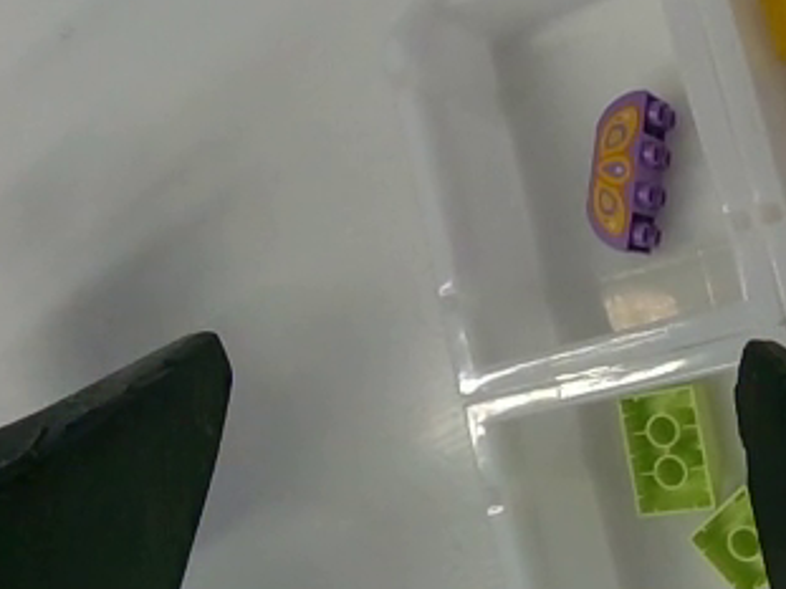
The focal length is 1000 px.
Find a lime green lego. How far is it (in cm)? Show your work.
Pixel: (671, 433)
Endpoints: (630, 459), (715, 443)
Size in the image = √((715 − 630)² + (459 − 443)²) = 86 px
Actual size ≈ 3.5 cm
Depth = focal length × actual size / size in the image = 1000 × 3.5 / 86 = 40.7 cm
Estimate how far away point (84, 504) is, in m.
0.102
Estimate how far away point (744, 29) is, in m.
0.335
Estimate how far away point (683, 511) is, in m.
0.377
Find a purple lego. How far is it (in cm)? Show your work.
Pixel: (630, 135)
Endpoints: (620, 247), (640, 92)
Size in the image = √((640 − 620)² + (247 − 92)²) = 156 px
Actual size ≈ 6.1 cm
Depth = focal length × actual size / size in the image = 1000 × 6.1 / 156 = 39.1 cm
